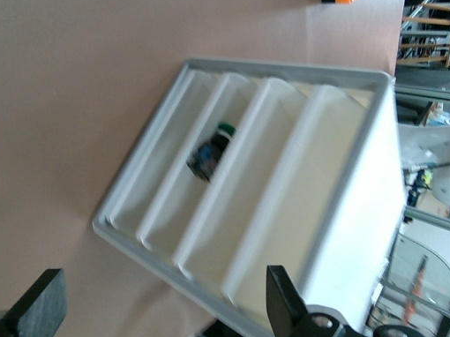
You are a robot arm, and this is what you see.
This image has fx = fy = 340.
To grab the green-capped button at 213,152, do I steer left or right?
right
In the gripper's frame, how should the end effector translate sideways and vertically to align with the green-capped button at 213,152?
right by 1.6 in, then up by 1.1 in
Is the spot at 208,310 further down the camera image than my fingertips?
yes
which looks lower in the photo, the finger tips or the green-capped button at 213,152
the finger tips
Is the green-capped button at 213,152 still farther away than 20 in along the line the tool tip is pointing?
no
